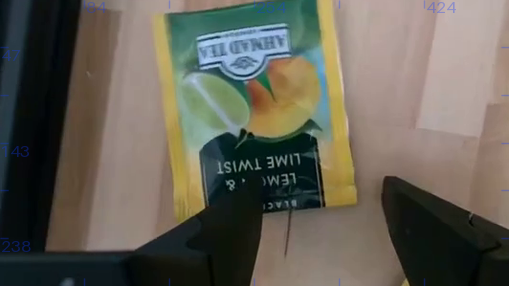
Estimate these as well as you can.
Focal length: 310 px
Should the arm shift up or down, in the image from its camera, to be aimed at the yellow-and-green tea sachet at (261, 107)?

up

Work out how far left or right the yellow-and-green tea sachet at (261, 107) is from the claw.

left: 0.022 m

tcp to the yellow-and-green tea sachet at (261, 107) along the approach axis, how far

0.008 m

